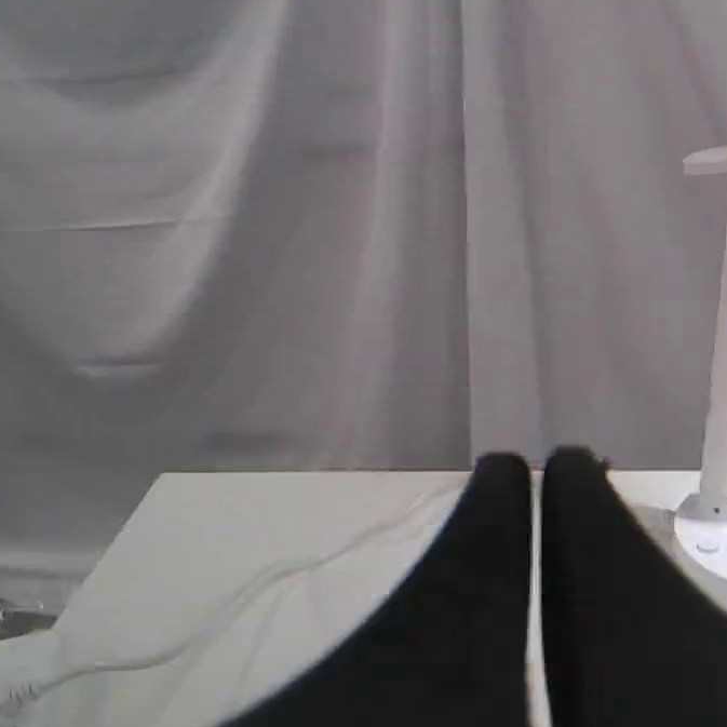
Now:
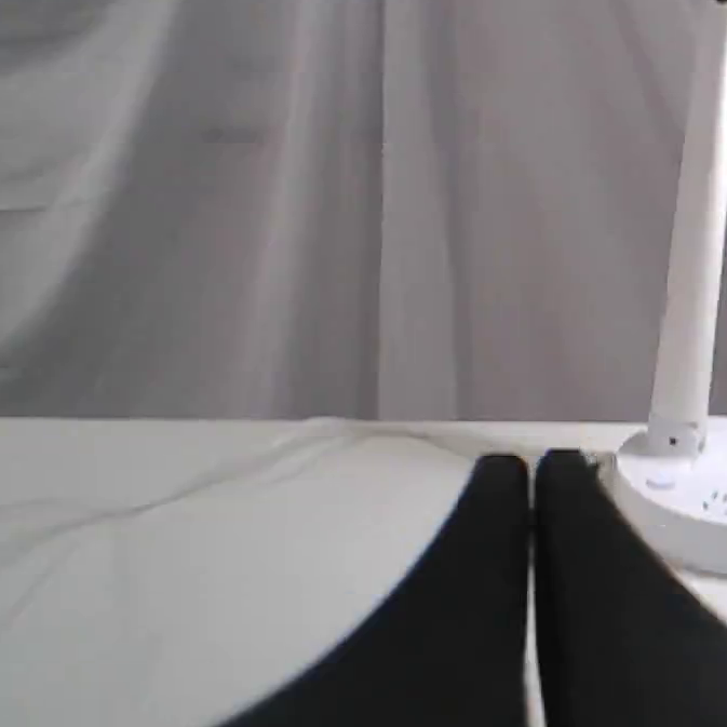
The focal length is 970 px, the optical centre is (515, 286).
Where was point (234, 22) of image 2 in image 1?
[330, 56]
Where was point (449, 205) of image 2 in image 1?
[526, 212]
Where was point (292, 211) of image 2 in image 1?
[387, 220]
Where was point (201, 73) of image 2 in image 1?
[302, 102]
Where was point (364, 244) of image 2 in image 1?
[452, 248]
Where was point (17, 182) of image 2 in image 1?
[149, 200]
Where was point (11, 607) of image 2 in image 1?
[247, 648]
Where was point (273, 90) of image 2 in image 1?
[366, 115]
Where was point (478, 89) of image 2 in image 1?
[549, 107]
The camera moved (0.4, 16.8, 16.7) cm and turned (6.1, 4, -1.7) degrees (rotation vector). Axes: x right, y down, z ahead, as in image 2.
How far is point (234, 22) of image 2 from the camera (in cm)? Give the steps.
In image 1: (330, 56)
Lens distortion: small
With the camera's turn undone = (330, 56) rotated by (-6.1, -4, 1.7) degrees = (268, 154)
Shift in y = 154 − 22 = 132 px
Pixels from centre = 154 − 286 = -132 px
Depth = (focal length × move down − pixels from centre × move ahead) ÷ shift = (970 × 16.8 − (-132) × 16.7) ÷ 132 = (16296 − (-2204.4)) ÷ 132 = 18500.4 ÷ 132 = 140.2 cm
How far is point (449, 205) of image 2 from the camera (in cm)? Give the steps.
In image 1: (526, 212)
Lens distortion: small
With the camera's turn undone = (526, 212) rotated by (-6.1, -4, 1.7) degrees = (459, 315)
Shift in y = 315 − 205 = 110 px
Pixels from centre = 315 − 286 = 29 px
Depth = (focal length × move down − pixels from centre × move ahead) ÷ shift = (970 × 16.8 − 29 × 16.7) ÷ 110 = (16296 − 484.3) ÷ 110 = 15811.7 ÷ 110 = 143.7 cm
